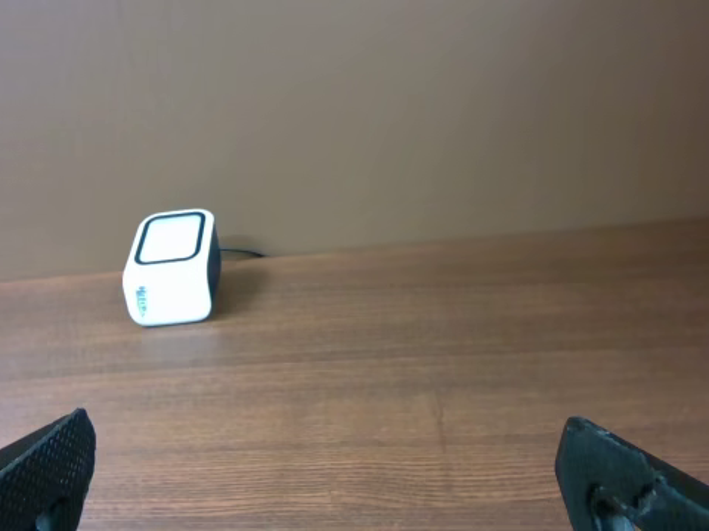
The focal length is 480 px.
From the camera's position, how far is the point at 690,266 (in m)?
0.53

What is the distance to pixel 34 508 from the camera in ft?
0.24

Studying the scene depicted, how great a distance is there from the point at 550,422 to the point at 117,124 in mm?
548

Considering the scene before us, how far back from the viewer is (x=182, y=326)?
496 millimetres

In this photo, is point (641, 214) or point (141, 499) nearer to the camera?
point (141, 499)

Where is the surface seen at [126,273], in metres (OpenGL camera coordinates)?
(-0.239, -0.008, -0.486)

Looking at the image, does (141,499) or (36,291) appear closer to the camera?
(141,499)

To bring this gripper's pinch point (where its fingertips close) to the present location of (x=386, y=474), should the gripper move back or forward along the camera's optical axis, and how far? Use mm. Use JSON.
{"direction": "forward", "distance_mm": 218}

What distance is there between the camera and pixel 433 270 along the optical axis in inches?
22.40

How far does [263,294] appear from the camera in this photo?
0.55 meters

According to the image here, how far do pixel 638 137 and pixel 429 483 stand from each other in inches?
19.70

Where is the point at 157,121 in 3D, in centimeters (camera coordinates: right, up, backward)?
(-23.5, 17.2, -55.6)

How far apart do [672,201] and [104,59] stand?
71.1 centimetres

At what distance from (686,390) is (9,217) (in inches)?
29.66

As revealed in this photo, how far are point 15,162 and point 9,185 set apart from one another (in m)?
0.03

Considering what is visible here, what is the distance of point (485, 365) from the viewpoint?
1.331 feet

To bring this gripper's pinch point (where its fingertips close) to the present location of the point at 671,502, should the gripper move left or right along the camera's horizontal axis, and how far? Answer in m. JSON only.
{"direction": "right", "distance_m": 0.049}

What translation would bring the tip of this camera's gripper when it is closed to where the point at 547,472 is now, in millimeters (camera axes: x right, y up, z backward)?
(127, -96, -213)

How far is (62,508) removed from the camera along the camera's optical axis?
0.266 feet

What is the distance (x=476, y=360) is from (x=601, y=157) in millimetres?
345

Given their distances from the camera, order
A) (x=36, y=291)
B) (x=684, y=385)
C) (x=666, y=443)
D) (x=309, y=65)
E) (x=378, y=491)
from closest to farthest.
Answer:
(x=378, y=491), (x=666, y=443), (x=684, y=385), (x=309, y=65), (x=36, y=291)

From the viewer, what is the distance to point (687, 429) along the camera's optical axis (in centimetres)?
33.0

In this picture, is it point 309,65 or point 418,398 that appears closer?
point 418,398

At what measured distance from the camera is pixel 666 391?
0.36m

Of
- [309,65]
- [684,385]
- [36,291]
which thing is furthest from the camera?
[36,291]

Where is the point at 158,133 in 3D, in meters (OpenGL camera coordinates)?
(-0.236, 0.160, -0.563)

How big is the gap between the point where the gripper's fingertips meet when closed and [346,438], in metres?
0.26
